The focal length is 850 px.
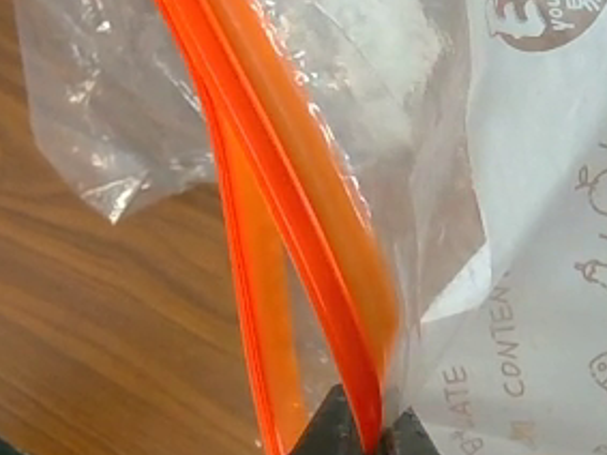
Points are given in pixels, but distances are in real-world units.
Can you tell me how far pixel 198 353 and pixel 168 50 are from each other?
5.81 inches

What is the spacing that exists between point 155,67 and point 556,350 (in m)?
0.22

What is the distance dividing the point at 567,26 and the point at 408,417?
16.1 cm

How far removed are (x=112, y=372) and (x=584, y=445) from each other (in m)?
0.27

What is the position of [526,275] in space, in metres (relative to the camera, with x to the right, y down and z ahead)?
(0.072, 0.016, 0.267)

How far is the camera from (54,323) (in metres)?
0.49

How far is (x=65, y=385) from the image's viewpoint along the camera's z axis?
49.0cm

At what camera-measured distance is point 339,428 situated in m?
0.12

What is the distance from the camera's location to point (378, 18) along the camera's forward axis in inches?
10.87

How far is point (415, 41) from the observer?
268mm

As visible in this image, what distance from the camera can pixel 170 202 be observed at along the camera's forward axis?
430mm

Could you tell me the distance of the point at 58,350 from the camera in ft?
1.60

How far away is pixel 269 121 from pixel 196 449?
0.36 metres

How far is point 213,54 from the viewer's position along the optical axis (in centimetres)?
10.9

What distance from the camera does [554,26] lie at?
24.3cm

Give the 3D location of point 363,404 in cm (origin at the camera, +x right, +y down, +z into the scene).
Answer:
(0.8, 2.4, 11.4)

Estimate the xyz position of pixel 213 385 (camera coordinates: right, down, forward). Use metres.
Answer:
(-0.045, 0.080, 0.426)

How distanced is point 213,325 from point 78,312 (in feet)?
0.32
